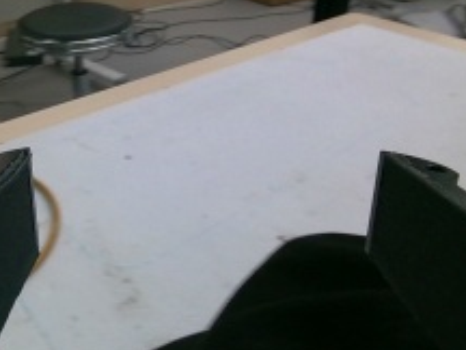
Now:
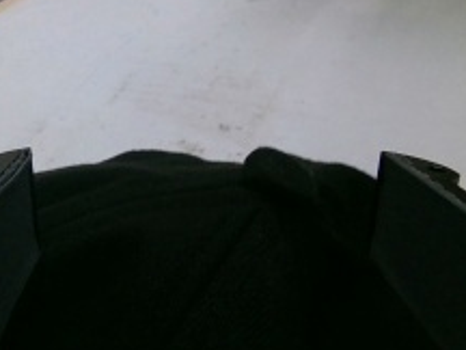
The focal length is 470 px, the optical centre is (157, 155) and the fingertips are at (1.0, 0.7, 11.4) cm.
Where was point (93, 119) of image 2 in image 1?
[352, 189]
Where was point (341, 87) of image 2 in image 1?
out of view
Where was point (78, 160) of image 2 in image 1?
[339, 223]
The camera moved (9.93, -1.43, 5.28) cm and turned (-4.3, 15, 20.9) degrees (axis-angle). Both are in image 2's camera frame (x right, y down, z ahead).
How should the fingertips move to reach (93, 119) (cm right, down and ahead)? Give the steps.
Match in image 1: (352, 189)
Lens distortion: small
Corrected for the turn = (352, 189) rotated by (4.3, -15, -20.9) degrees = (215, 107)
Parallax in x = 215 - 93 = 122 px
Pixels from centre = 215 - 157 = 58 px
Depth = (focal length * move right - pixels from centre * move ahead) / parallax = (470 * 9.93 - 58 * 5.28) / 122 = (4667.1 - 306.24) / 122 = 4360.86 / 122 = 35.7 cm
Right of the camera = (x - centre x) * depth / focal length = (93 - 157) * 35.7 / 470 = -4.9 cm
Down from the camera = (y - centre y) * depth / focal length = (119 - 155) * 35.7 / 470 = -2.7 cm
From the fingertips = (right, down, depth) - fingertips = (-4.9, -2.7, 35.7) - (1.0, 0.7, 11.4) = (-5.9, -3.4, 24.3) cm
Would closing now pinch that exact spot? no
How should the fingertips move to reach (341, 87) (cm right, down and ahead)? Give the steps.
Match in image 1: out of view, so can't triangulate
Estimated depth ≈ 34.3 cm
Right of the camera = (x - centre x) * depth / focal length = (341 - 157) * 34.3 / 470 = 13.4 cm
Down from the camera = (y - centre y) * depth / focal length = (87 - 155) * 34.3 / 470 = -5.0 cm
From the fingertips = (right, down, depth) - fingertips = (13.4, -5.0, 34.3) - (1.0, 0.7, 11.4) = (12.4, -5.7, 22.9) cm
Would closing now pinch that exact spot? no
